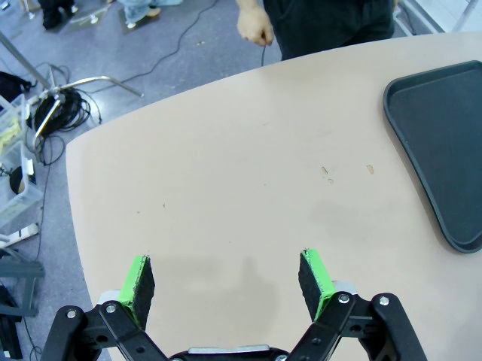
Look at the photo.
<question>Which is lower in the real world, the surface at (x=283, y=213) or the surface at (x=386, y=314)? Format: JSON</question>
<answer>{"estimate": "surface at (x=283, y=213)"}</answer>
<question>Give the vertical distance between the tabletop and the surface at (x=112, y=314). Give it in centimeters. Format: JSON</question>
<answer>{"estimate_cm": 20.4}</answer>
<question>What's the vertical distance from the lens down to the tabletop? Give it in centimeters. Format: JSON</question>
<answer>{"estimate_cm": 29.6}</answer>
